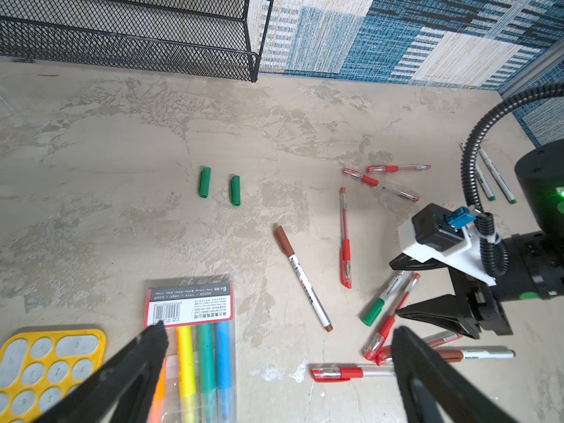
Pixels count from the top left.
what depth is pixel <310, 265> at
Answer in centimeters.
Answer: About 33.0 cm from the camera.
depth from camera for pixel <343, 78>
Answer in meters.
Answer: I'd estimate 0.528 m.
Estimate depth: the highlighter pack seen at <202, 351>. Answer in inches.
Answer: Somewhere near 9.9 in.
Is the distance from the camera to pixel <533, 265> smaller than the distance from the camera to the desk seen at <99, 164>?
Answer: Yes
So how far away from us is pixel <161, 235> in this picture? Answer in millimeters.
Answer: 296 mm.
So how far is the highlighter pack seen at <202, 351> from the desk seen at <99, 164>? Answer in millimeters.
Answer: roughly 257 mm
